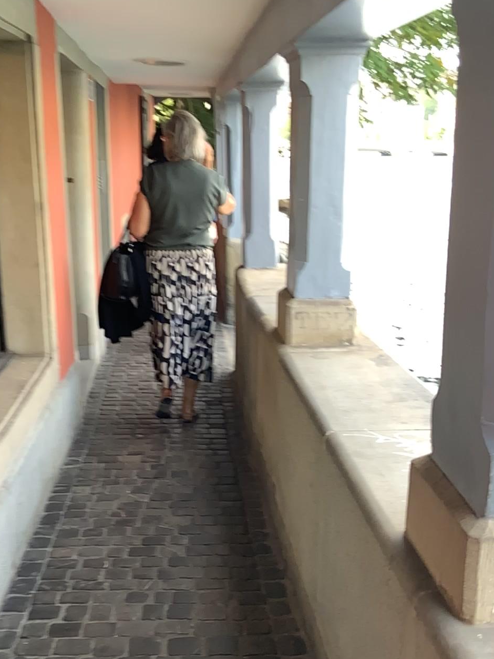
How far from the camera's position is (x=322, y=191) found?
10.4ft

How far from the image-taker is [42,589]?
2795 mm

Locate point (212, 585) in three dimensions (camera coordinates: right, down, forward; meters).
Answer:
(-0.12, 0.89, 2.86)

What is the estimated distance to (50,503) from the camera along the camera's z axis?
3.53 metres

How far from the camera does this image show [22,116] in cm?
381

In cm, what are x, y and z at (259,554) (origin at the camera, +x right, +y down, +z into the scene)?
(5, 84, 310)

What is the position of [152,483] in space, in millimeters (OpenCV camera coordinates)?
(-424, 690, 3739)

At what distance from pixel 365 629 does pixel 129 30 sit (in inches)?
143

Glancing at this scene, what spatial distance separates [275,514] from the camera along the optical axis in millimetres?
2995

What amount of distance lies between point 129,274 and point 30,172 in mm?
783

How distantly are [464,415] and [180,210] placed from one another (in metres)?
3.15

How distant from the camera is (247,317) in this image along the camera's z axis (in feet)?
13.4

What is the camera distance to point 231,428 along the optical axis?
14.7 feet

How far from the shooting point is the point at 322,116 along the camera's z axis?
310cm

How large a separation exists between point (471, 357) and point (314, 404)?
1.24 m

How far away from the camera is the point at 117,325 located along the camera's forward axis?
4513mm

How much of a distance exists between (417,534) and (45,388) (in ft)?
8.94

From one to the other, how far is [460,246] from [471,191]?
0.28ft
